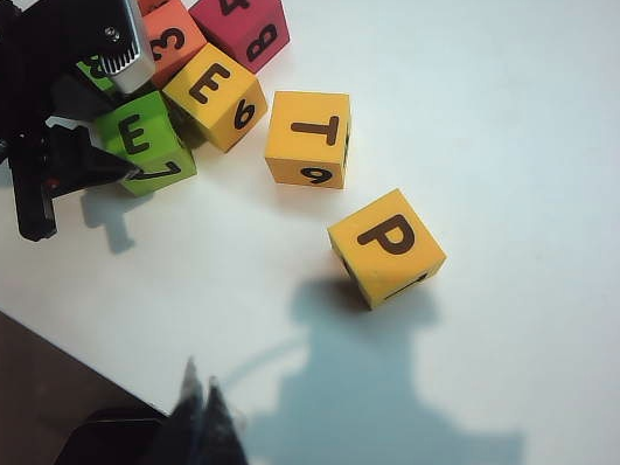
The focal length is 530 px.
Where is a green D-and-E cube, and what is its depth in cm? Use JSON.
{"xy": [136, 132], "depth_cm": 37.5}
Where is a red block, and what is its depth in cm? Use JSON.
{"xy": [239, 15], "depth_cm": 38.8}
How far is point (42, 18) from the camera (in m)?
0.28
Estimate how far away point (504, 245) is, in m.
0.35
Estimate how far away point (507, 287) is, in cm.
34.0
